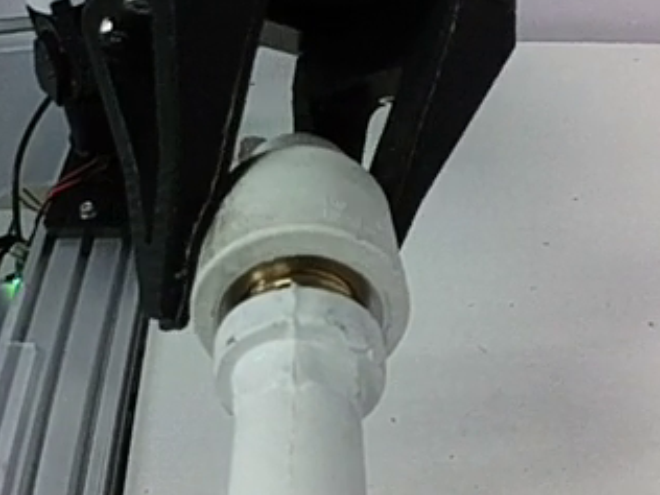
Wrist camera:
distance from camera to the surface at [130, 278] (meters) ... 0.472
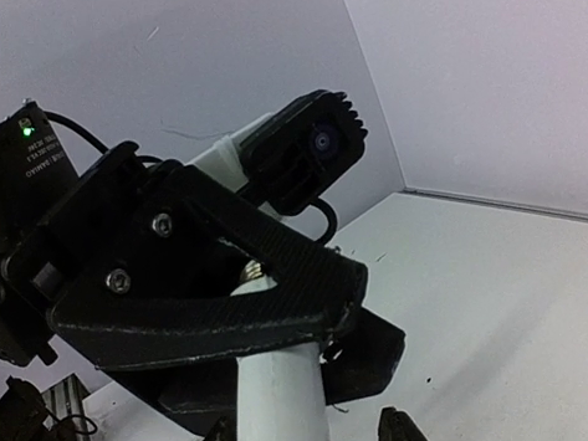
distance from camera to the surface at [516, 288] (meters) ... 0.471
